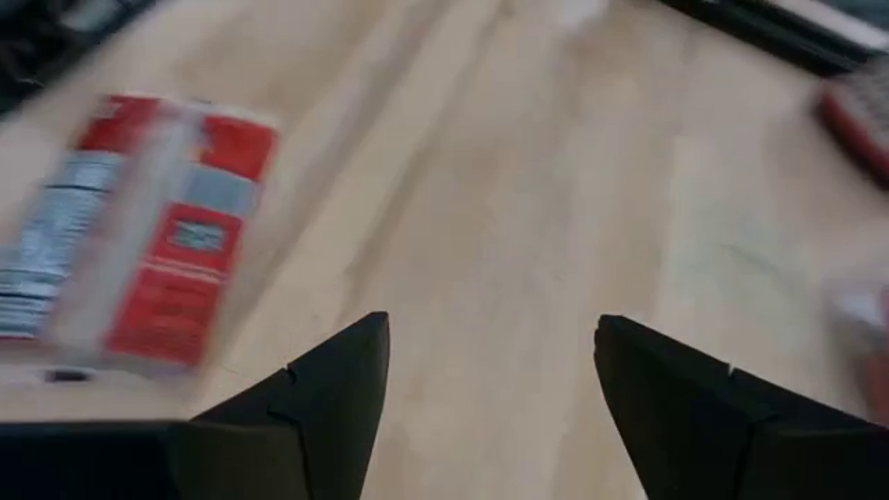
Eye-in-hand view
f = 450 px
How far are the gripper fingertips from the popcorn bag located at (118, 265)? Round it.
The popcorn bag located at (118, 265) is 23 cm away.
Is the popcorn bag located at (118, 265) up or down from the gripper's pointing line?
For pointing at the popcorn bag located at (118, 265), the required vertical shift in the end effector's frame is down.
